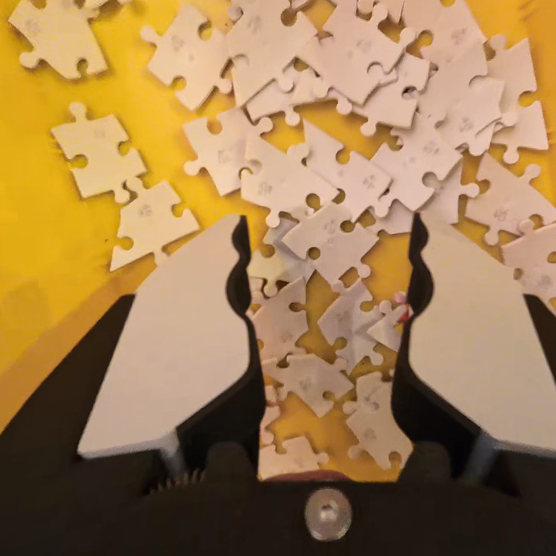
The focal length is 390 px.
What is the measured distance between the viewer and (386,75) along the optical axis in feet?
0.42

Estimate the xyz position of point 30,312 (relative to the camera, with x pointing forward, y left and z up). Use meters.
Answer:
(0.138, 0.077, -0.010)

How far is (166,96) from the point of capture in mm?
149

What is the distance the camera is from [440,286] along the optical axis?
0.09m

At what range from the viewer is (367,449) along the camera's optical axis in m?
0.17

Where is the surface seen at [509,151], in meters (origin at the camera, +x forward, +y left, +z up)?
(0.131, -0.088, 0.048)

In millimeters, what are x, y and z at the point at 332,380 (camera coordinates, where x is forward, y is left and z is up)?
(168, -25, -43)

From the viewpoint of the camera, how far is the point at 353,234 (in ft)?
0.49

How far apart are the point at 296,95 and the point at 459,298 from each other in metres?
0.09

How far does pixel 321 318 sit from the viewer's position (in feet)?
0.53

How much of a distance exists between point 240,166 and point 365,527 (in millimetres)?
127

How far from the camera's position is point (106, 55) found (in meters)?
0.15

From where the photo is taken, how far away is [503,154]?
0.13 m

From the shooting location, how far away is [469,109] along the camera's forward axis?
0.13 metres
